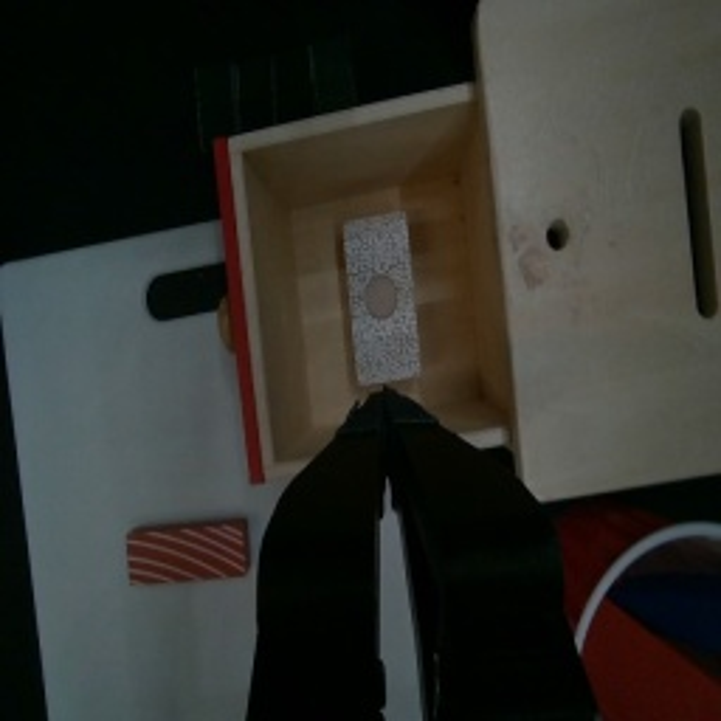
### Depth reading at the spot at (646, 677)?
21.2 centimetres.

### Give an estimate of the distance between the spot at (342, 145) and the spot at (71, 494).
23.9 centimetres.

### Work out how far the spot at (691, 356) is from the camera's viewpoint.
17.0 centimetres.

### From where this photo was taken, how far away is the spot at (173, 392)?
28.2 centimetres.

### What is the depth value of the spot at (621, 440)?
17.1 centimetres.

